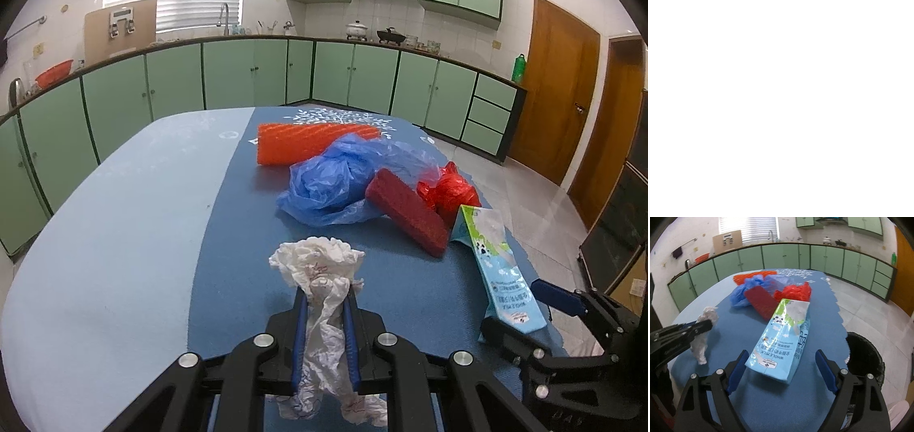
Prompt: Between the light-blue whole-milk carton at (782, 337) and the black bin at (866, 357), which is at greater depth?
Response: the black bin

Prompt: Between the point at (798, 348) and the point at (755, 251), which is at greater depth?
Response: the point at (755, 251)

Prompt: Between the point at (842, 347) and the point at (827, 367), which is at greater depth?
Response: the point at (842, 347)

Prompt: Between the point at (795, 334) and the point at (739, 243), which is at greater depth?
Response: the point at (739, 243)

